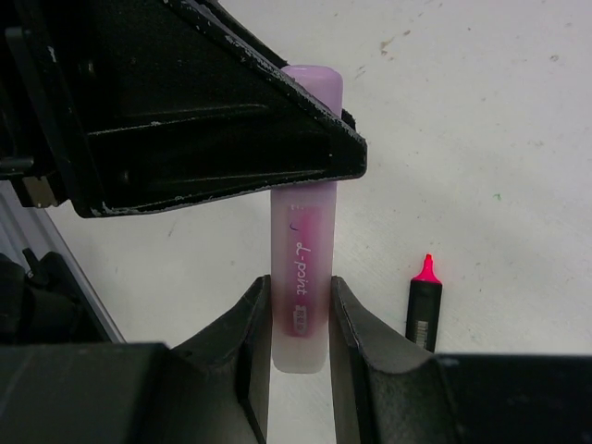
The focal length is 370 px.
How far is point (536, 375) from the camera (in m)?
0.03
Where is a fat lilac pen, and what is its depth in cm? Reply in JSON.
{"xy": [302, 277], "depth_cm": 13.2}
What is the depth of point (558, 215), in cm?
32.0
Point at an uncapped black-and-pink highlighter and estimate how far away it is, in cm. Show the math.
Location: (425, 310)
Endpoints: (409, 300), (439, 303)
Span in pixels = √((439 − 409)² + (303 − 300)²) = 30 px
Physical span ≈ 2.5 cm
Depth = focal length × physical span ÷ span in pixels = 370 × 2.5 ÷ 30 = 30.8 cm
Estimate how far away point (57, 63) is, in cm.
8.2
